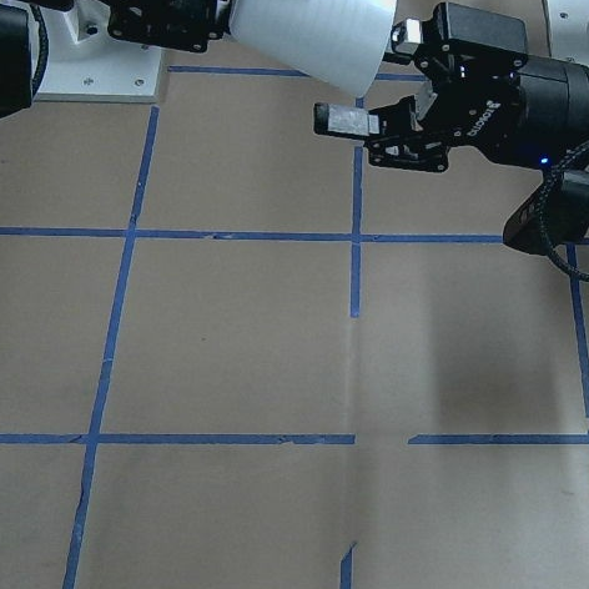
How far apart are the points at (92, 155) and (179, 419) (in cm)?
35.4
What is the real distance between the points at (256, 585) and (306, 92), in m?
0.594
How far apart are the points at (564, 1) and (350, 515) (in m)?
0.736
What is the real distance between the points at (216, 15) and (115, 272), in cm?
47.8
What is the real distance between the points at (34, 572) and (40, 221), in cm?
38.5
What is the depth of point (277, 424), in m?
0.858
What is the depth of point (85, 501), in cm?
80.5
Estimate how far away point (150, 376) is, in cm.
87.4
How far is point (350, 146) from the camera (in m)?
1.029
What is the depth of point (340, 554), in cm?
79.6
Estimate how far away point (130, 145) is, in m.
1.025
